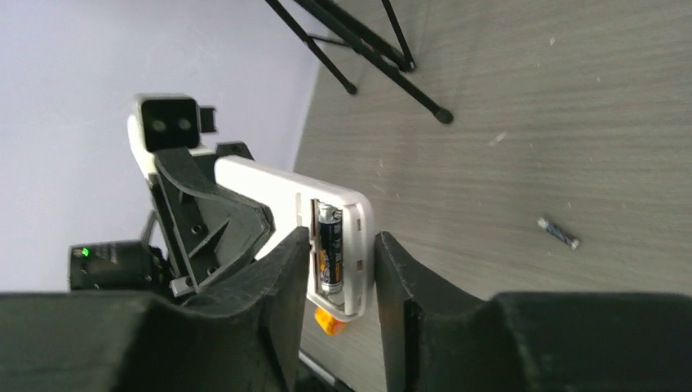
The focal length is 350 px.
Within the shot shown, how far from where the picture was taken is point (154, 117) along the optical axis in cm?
25.6

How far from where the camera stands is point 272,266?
0.329ft

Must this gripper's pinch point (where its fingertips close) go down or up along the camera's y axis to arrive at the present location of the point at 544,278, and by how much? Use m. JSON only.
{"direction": "down", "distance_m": 0.066}

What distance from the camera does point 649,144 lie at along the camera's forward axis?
1.039 feet

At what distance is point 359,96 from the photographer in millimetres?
638

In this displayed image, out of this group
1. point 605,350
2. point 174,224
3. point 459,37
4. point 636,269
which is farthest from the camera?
point 459,37

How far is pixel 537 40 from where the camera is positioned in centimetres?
41.6

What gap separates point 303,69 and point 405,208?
1.540ft

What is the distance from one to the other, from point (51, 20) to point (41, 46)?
0.138 ft

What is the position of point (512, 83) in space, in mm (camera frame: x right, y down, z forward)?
(200, -138, 428)

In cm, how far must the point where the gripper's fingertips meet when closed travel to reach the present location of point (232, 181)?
8.5

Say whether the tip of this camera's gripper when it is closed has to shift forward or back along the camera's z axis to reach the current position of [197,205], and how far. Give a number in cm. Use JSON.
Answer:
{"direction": "forward", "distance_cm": 8.1}

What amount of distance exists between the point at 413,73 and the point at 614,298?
0.56 meters

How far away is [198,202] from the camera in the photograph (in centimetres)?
22.8

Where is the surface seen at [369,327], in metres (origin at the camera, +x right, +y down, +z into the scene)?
(0.030, 0.189, 0.508)

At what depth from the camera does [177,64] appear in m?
0.64

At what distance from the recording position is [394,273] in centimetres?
9.6

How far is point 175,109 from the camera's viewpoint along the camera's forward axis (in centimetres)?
26.4

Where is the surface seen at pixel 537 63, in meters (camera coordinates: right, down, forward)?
(0.221, -0.156, 0.409)

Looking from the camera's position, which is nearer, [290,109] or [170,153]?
[170,153]

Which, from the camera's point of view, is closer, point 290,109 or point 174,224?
point 174,224

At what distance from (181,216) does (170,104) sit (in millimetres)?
92

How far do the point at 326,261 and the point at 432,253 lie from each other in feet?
1.11

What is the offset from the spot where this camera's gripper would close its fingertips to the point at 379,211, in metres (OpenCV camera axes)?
(0.052, 0.006, 0.392)

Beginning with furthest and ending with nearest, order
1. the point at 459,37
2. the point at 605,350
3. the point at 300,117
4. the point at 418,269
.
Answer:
the point at 300,117 → the point at 459,37 → the point at 418,269 → the point at 605,350

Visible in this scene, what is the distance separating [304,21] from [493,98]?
527 mm

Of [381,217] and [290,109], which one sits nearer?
[381,217]
